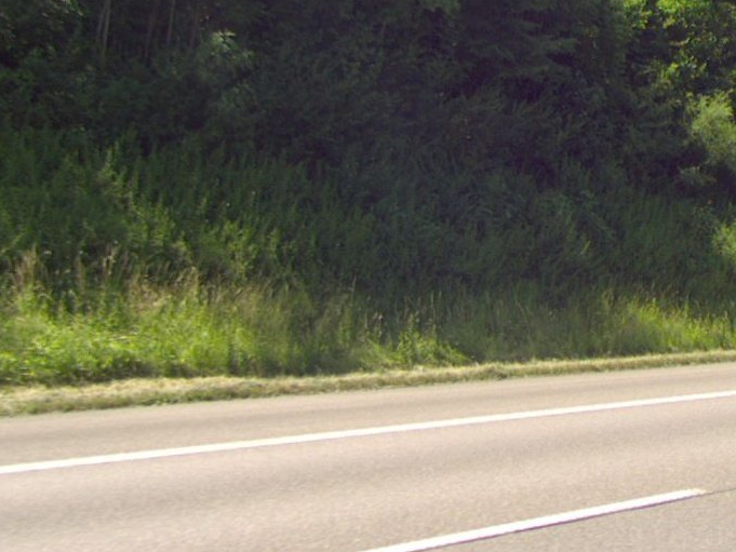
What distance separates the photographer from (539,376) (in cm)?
1575

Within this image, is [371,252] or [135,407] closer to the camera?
[135,407]

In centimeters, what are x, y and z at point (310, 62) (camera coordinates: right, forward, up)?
(-120, 2432, 461)

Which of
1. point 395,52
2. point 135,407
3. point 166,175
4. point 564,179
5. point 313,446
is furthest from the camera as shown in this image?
point 564,179

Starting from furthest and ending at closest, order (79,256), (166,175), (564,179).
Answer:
(564,179) → (166,175) → (79,256)

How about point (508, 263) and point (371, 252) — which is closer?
point (371, 252)

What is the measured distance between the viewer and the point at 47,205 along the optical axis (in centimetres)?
1844

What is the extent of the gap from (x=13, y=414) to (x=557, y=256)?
14.0 m

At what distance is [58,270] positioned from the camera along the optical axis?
1763 centimetres

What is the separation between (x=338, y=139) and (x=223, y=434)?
13.7 meters

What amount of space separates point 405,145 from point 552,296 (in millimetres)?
4997

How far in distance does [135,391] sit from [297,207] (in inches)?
360

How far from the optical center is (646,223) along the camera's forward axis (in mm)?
25583

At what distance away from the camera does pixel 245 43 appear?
24.0 m

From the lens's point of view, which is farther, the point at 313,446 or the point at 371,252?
the point at 371,252

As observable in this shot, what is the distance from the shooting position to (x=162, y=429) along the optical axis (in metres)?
10.7

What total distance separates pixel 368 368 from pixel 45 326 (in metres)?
4.75

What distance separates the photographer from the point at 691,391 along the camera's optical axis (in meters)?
13.4

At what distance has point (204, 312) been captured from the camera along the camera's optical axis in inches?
680

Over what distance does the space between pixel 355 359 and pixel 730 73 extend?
19771 mm

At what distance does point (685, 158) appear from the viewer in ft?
100.0

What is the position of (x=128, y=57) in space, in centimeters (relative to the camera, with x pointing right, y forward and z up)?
(-456, 2160, 408)

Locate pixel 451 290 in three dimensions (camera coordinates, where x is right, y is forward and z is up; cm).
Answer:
(169, 2125, -27)
